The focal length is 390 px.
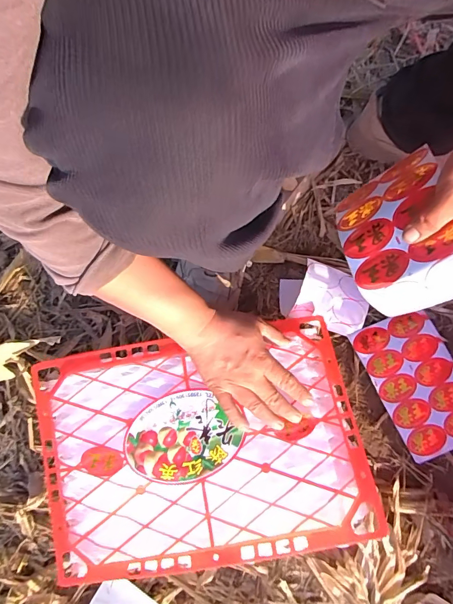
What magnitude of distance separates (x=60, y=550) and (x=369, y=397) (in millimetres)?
471

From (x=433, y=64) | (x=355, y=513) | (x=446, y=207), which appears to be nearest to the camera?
(x=446, y=207)

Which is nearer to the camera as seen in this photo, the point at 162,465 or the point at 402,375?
the point at 162,465

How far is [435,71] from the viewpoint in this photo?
538 millimetres

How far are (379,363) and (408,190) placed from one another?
10.92 inches

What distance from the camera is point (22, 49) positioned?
0.20 m

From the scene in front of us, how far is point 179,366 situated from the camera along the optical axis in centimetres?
53.4

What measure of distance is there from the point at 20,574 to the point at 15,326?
370 millimetres

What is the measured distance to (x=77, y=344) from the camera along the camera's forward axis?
25.89 inches

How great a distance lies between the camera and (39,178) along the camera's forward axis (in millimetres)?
293

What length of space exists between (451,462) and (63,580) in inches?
21.49

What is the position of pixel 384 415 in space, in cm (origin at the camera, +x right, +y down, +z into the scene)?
(23.2, 16.6, 56.8)

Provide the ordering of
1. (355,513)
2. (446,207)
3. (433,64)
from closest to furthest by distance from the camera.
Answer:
1. (446,207)
2. (355,513)
3. (433,64)

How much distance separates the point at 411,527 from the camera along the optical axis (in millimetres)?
523

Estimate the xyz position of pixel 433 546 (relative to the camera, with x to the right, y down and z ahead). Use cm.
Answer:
(27.6, 32.5, 51.6)

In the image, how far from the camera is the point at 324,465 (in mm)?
486

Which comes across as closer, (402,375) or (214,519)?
(214,519)

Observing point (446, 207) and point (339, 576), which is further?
point (339, 576)

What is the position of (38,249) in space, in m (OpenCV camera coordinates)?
(-0.174, -0.048, 0.358)

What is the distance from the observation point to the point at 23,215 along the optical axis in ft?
1.04

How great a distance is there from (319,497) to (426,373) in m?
0.25

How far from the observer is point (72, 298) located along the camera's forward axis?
0.67 m

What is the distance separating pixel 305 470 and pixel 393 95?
22.21 inches
